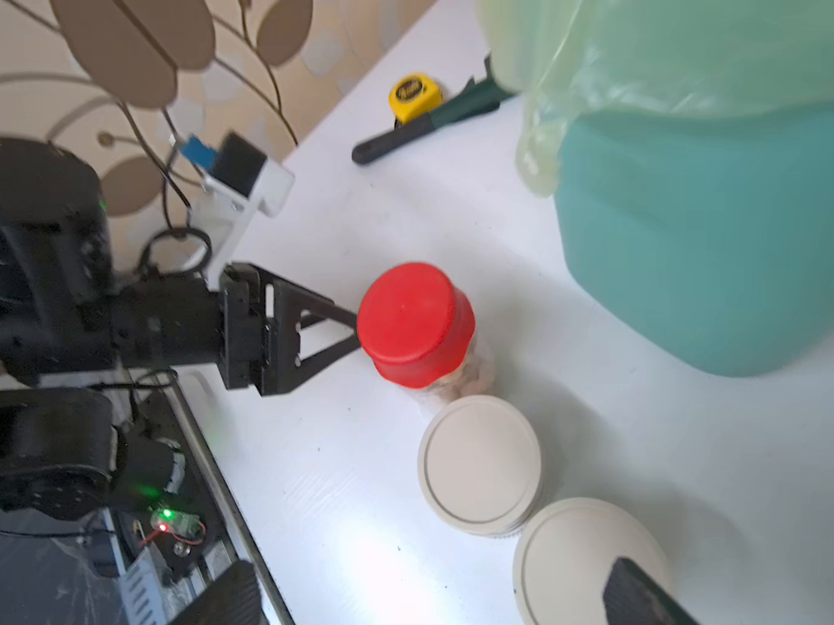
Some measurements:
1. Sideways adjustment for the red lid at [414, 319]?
left: 9mm
